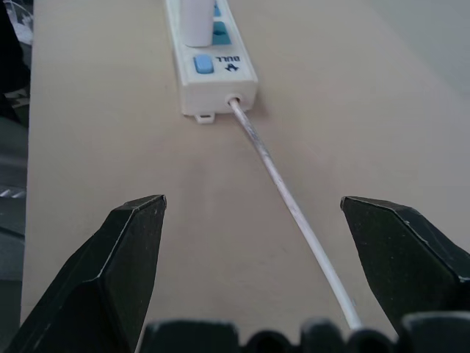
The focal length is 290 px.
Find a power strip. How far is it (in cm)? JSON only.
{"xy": [216, 73], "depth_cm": 22.1}
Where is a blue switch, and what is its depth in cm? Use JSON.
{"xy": [203, 62], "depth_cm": 22.1}
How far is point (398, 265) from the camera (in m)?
0.071
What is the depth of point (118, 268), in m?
0.063
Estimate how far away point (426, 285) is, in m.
0.063
